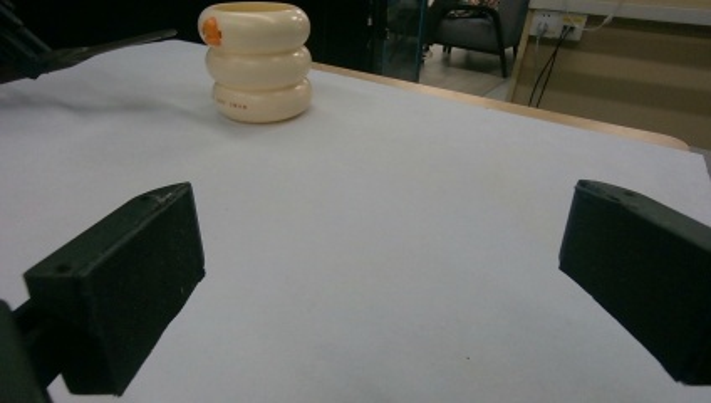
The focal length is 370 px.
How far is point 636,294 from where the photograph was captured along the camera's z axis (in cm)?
7.4

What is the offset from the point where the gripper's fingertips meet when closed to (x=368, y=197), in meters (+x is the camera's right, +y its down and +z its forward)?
(0.000, -0.009, 0.147)

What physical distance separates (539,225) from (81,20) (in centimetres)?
140.8

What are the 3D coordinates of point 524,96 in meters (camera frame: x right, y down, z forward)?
(0.678, -0.420, 1.456)

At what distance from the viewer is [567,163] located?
12.11 inches

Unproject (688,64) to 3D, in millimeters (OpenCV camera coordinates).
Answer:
(1052, -431, 1145)

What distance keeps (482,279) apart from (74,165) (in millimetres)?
313

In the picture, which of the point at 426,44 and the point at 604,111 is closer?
the point at 604,111

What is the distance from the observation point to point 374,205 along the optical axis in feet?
0.822

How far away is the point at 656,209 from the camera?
75 millimetres

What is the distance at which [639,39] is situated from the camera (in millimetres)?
1187

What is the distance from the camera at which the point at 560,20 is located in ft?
4.201

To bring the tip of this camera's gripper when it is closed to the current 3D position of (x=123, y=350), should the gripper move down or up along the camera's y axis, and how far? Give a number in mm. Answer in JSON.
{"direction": "down", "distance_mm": 19}

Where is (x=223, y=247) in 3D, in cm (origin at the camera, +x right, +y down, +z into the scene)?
(-7.6, 2.7, 21.2)

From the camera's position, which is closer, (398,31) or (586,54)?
(586,54)

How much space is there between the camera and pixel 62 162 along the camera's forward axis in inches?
11.44

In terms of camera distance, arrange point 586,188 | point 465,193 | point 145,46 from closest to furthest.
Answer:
point 586,188 < point 465,193 < point 145,46

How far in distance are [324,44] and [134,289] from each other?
1554 mm

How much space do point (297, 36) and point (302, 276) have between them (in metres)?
0.239

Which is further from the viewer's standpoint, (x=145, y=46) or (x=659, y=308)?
(x=145, y=46)

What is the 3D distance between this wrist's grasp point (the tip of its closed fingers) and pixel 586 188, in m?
0.054

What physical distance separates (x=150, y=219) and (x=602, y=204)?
95mm

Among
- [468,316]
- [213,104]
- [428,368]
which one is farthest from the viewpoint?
[213,104]

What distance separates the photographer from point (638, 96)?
1241 mm

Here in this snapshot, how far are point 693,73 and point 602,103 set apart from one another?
0.792ft

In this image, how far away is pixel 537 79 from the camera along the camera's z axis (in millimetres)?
1398

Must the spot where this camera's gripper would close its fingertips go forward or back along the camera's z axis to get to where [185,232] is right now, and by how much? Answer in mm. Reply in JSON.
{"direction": "back", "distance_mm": 31}
